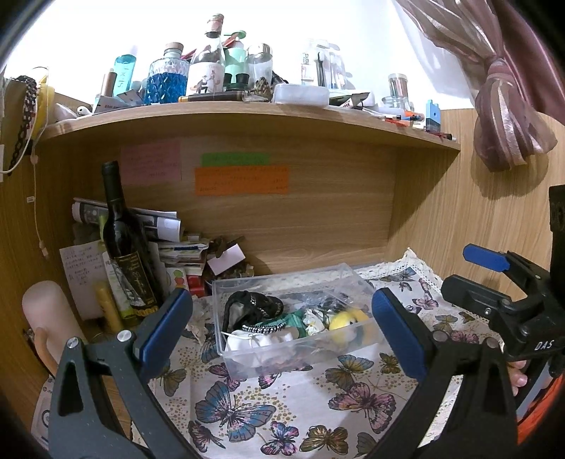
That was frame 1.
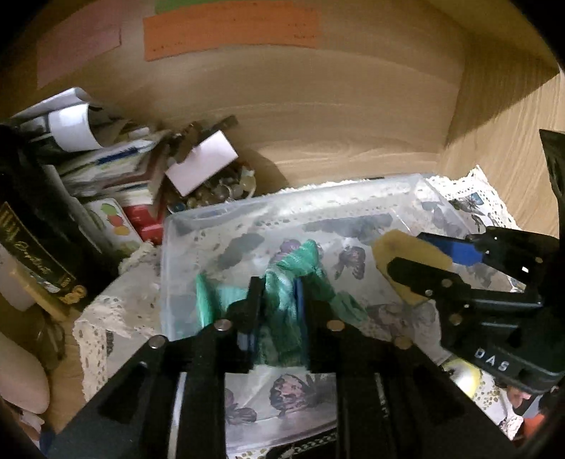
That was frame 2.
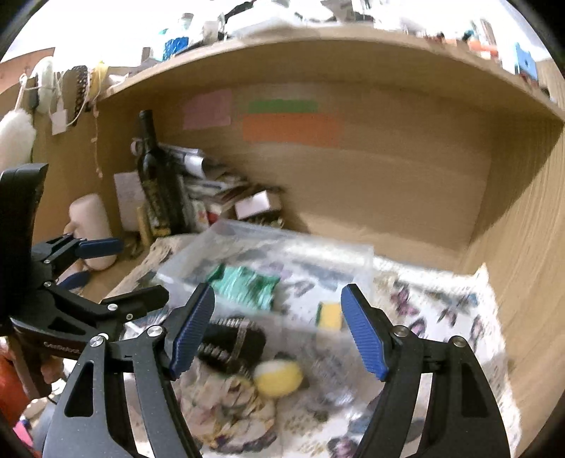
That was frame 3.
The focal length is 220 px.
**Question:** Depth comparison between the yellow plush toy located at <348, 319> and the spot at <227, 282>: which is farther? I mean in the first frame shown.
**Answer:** The spot at <227, 282>.

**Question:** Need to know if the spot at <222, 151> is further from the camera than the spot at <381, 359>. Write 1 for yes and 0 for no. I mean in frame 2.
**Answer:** 1

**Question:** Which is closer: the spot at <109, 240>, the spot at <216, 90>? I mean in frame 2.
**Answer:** The spot at <109, 240>.

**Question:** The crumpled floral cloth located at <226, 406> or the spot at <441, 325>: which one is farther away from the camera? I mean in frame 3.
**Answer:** The spot at <441, 325>.

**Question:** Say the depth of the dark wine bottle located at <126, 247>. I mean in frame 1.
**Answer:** Around 9.7 in.

